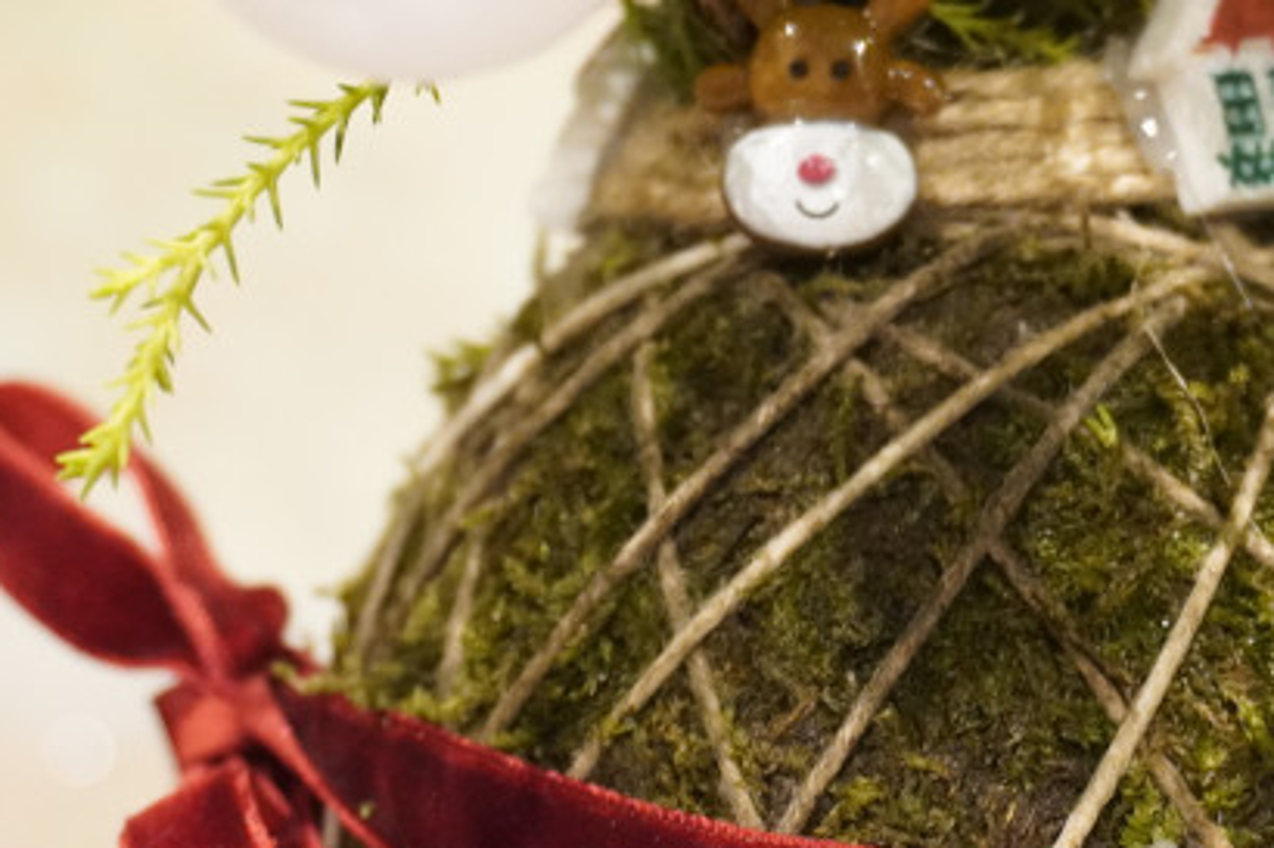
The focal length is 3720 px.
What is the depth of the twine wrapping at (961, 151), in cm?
32.2
